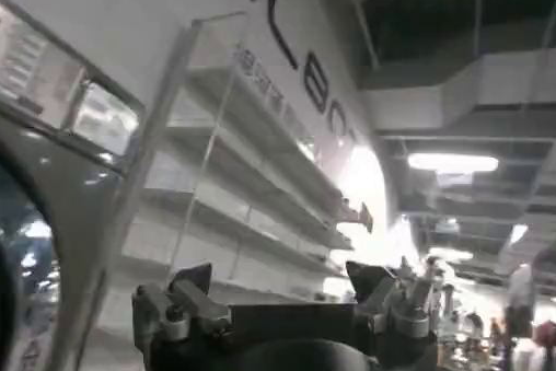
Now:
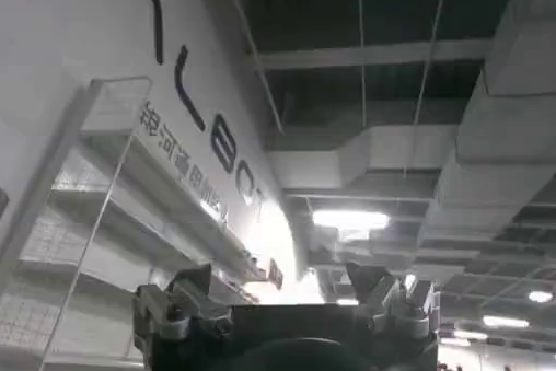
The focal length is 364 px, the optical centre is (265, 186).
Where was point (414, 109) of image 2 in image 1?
[542, 31]
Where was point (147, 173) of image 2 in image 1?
[246, 111]
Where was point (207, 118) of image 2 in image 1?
[299, 56]
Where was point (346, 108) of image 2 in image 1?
[454, 36]
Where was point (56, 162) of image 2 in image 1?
[168, 100]
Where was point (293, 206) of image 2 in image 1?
[387, 148]
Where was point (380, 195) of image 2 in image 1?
[489, 135]
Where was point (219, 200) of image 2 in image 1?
[312, 140]
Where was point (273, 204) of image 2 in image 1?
[365, 145]
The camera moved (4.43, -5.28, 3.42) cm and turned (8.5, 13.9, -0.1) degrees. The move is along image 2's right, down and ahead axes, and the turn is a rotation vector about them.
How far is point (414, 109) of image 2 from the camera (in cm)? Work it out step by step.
Match in image 1: (542, 31)
Lens distortion: small
Corrected for the turn = (542, 31) rotated by (-8.5, -13.9, 0.1) degrees = (414, 107)
Shift in y = 107 - 109 = -2 px, too small to triangulate
Depth: about 497.1 cm
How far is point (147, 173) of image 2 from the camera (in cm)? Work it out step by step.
Match in image 1: (246, 111)
Lens distortion: small
Corrected for the turn = (246, 111) rotated by (-8.5, -13.9, 0.1) degrees = (156, 164)
Shift in x = 156 - 147 = 9 px, too small to triangulate
Depth: about 208.9 cm
